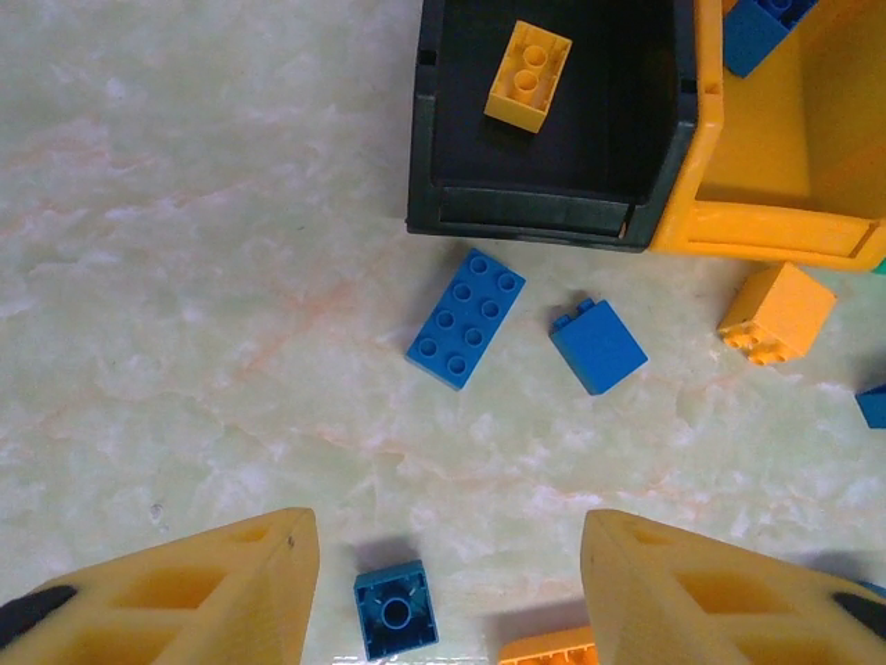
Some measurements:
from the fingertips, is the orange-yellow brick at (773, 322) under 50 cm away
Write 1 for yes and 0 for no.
1
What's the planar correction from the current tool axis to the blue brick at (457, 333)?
right: 0.3 cm / down: 5.7 cm
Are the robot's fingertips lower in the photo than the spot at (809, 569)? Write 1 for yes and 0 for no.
0
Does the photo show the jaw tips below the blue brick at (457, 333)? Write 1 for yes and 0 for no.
1
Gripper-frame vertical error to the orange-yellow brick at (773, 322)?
down: 5.4 cm
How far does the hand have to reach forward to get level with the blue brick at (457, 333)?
16.2 cm
